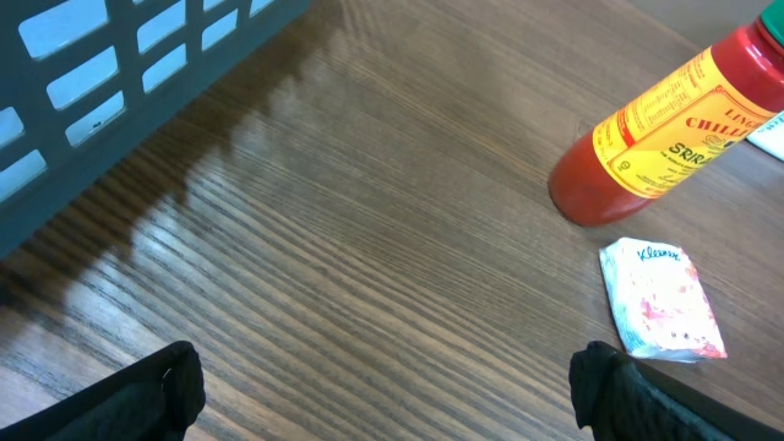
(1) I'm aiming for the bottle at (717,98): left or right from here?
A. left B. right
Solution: B. right
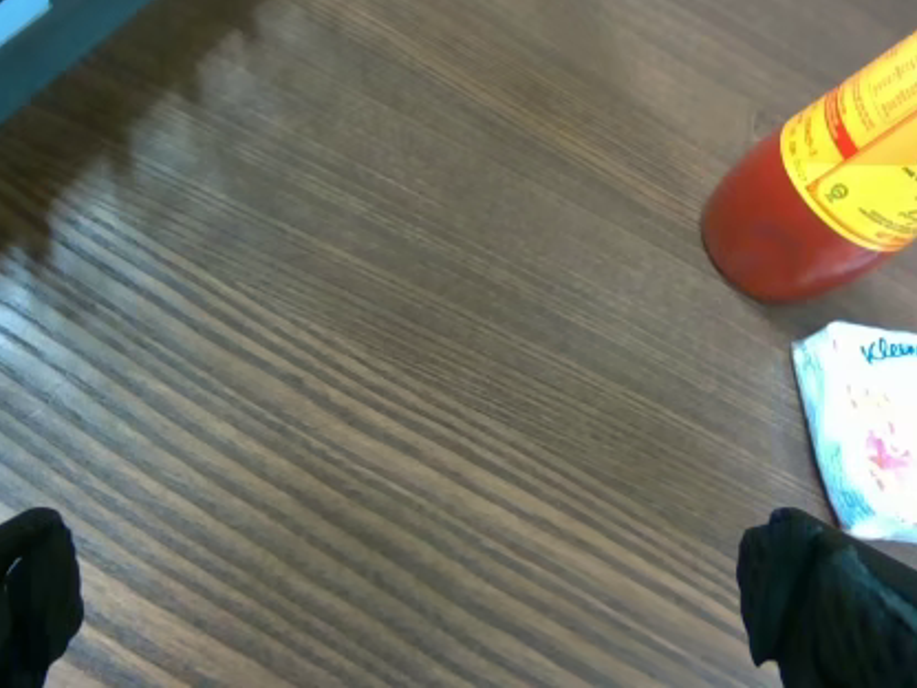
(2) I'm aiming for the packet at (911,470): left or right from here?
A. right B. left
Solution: A. right
